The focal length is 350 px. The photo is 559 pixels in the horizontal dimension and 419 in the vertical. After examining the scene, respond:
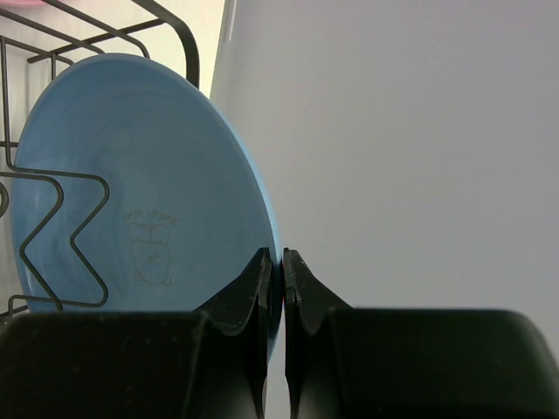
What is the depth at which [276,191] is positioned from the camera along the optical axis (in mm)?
442

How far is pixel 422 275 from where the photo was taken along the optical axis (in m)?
0.378

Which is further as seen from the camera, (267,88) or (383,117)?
(267,88)

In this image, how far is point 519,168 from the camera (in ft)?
1.169

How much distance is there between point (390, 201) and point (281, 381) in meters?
0.252

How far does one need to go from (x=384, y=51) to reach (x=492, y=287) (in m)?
0.294

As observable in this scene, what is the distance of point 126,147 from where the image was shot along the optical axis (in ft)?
0.572

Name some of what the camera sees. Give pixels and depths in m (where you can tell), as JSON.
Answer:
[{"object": "zigzag wires", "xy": [61, 236]}, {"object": "blue plate", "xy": [122, 175], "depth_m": 0.180}]

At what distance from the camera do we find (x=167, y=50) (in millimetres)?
375

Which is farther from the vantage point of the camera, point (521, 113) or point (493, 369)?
point (521, 113)

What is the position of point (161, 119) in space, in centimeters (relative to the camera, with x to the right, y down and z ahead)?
(-5.4, -4.2, 16.0)

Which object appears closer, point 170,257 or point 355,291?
point 170,257

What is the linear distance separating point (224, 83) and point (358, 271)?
31.0 cm

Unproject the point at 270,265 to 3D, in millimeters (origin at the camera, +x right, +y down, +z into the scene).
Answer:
(-2, 21, 125)

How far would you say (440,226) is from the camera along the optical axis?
1.233 ft

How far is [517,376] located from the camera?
0.030 meters

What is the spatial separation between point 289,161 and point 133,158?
282 mm

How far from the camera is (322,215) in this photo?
1.378ft
